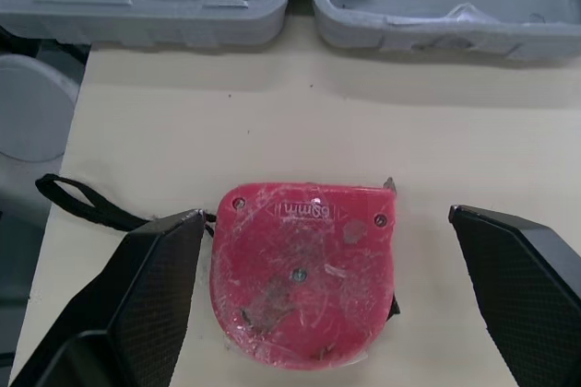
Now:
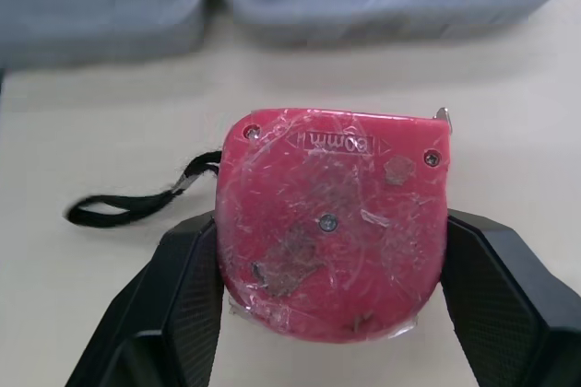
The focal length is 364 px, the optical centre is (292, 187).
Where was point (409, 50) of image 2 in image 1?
[479, 70]
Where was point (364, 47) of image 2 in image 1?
[435, 62]
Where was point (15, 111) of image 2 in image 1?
[95, 83]
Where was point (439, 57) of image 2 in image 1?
[508, 81]
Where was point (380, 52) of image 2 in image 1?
[450, 69]
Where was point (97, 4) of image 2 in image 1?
out of view
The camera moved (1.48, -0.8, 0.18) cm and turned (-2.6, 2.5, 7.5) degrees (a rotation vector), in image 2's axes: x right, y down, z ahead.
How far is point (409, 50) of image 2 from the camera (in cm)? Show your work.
Same point in image 1: (479, 70)
Lens distortion: small
Without the rotation = (479, 70) rotated by (2.6, -2.5, -7.5) degrees = (445, 32)
Disparity in x = 445 - 409 = 36 px
Pixels from centre = 445 - 292 = 153 px
Depth = (focal length × move right - pixels from centre × move ahead) / disparity = (364 × 1.48 - 153 × 0.18) / 36 = (538.72 - 27.54) / 36 = 511.18 / 36 = 14.2 cm
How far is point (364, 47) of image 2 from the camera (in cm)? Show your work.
Same point in image 1: (435, 62)
Lens distortion: small
Without the rotation = (435, 62) rotated by (2.6, -2.5, -7.5) degrees = (401, 29)
Disparity in x = 401 - 364 = 37 px
Pixels from centre = 401 - 292 = 109 px
Depth = (focal length × move right - pixels from centre × move ahead) / disparity = (364 × 1.48 - 109 × 0.18) / 37 = (538.72 - 19.62) / 37 = 519.1 / 37 = 14.0 cm
